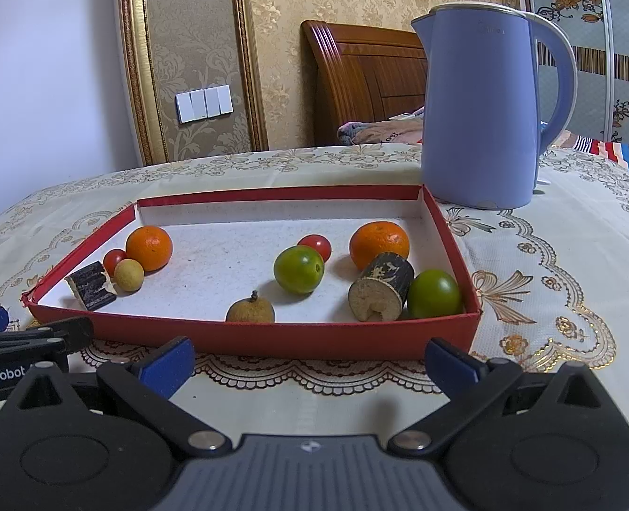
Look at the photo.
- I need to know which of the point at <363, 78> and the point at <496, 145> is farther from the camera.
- The point at <363, 78>
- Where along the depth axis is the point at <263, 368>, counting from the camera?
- Roughly 19.2cm
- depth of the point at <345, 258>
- Roughly 28.5cm
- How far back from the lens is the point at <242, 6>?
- Roughly 88.1cm
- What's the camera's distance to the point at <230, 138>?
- Roughly 104.9cm
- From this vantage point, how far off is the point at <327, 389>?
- Roughly 17.7cm
